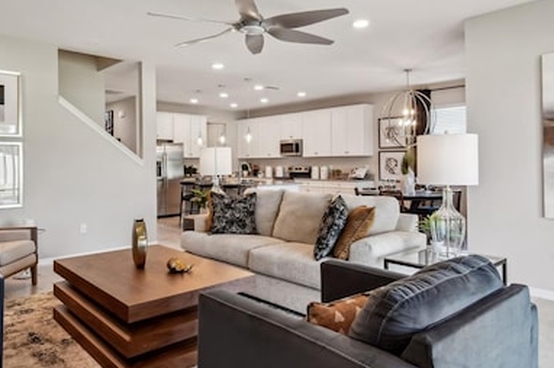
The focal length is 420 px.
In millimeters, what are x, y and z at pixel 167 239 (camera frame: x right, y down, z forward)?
(-1716, 865, 6642)

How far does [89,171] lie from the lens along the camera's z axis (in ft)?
17.6

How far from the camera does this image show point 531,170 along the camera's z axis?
12.0 feet

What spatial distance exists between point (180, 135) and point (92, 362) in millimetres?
7277

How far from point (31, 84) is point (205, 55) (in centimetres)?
205

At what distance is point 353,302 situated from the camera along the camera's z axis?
141 cm

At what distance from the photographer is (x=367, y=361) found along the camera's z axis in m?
1.04

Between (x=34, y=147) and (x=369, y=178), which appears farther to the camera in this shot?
(x=369, y=178)

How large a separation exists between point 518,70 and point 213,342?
11.8 feet

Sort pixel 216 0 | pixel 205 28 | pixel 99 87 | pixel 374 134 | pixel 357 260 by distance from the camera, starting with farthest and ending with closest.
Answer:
pixel 374 134, pixel 99 87, pixel 205 28, pixel 216 0, pixel 357 260

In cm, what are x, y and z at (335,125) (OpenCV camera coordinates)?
(121, -122, 851)

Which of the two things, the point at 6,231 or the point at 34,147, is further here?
the point at 34,147

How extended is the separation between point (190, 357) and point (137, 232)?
90cm

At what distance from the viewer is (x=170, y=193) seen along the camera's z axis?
907 cm

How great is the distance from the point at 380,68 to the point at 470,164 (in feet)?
13.1

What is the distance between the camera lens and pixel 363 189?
7.03 meters

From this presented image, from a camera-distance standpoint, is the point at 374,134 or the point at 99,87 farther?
the point at 374,134

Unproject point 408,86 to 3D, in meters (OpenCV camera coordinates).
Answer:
(2.37, -1.77, 7.41)

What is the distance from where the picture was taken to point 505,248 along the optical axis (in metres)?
3.85

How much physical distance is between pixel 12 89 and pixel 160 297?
3.82 meters

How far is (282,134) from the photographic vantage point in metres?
9.57

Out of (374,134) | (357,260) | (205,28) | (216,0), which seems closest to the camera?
(357,260)

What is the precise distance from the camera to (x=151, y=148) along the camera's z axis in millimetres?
5887
